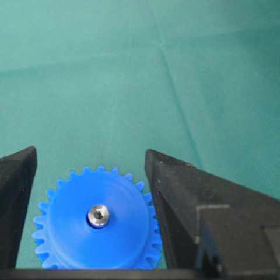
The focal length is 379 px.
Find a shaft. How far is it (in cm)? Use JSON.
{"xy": [98, 214], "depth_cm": 21.3}
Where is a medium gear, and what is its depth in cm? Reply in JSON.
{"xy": [99, 229], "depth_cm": 21.0}
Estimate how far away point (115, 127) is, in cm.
29.5
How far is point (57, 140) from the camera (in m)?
0.29
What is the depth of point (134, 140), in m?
0.29
